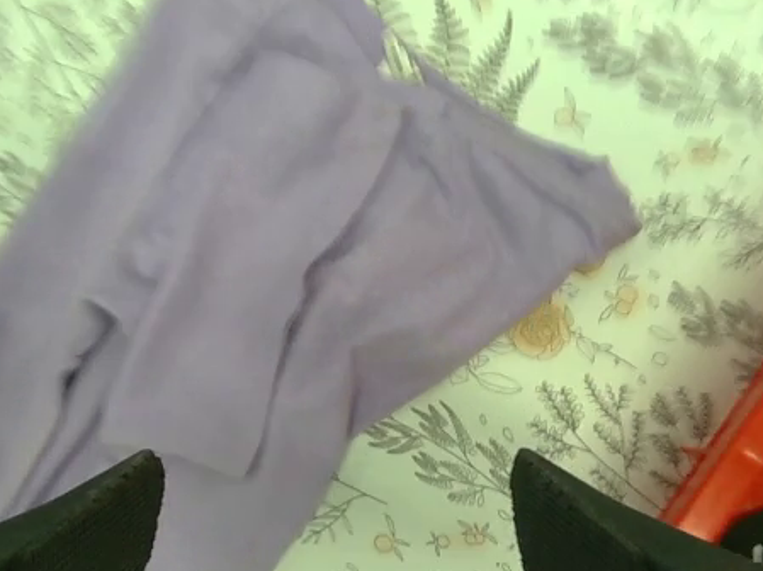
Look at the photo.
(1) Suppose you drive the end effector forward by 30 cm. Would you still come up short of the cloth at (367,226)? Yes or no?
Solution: No.
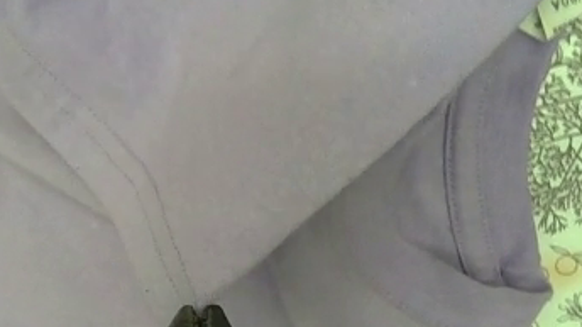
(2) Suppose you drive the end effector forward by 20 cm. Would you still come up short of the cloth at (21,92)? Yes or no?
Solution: No.
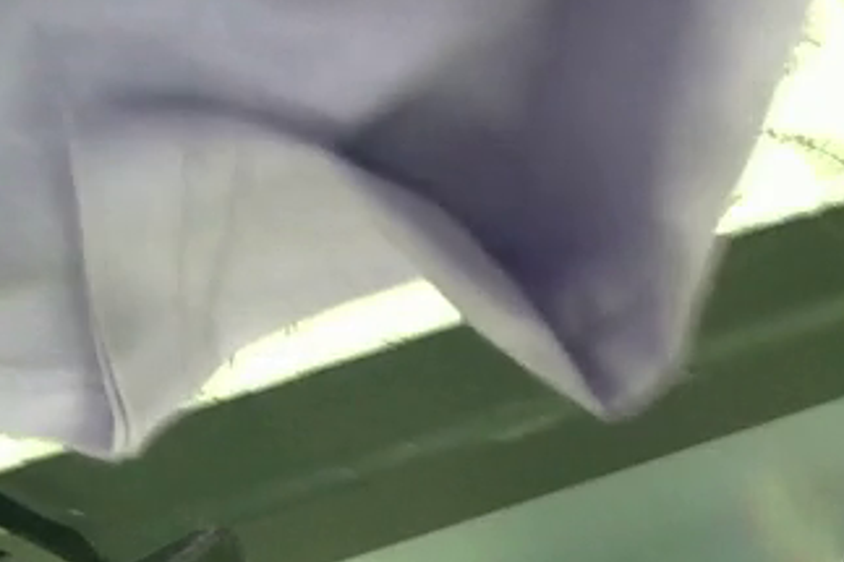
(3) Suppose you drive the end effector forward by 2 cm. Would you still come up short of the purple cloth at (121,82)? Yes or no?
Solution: Yes.
